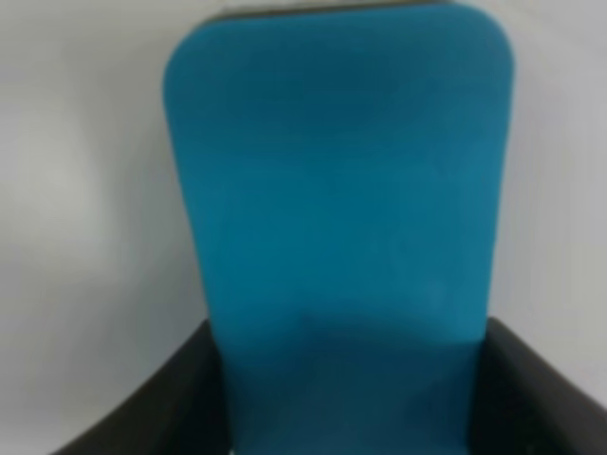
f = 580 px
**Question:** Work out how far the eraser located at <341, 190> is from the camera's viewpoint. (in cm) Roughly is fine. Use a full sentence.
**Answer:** Seen from the camera, the eraser located at <341, 190> lies at a depth of 9 centimeters.

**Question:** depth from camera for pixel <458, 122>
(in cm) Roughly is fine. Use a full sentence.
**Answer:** The range from the camera to pixel <458, 122> is 9 centimeters.

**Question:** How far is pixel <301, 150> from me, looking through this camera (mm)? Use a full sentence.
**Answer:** The z-distance from the camera to pixel <301, 150> is 88 millimeters.

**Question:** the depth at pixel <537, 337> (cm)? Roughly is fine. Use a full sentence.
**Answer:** Pixel <537, 337> appears at a camera distance of 14 centimeters.

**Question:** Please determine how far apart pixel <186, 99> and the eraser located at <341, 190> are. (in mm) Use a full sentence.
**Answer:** The eraser located at <341, 190> lies at a distance from pixel <186, 99> of about 27 millimeters.

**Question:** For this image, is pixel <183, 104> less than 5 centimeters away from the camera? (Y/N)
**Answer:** N.

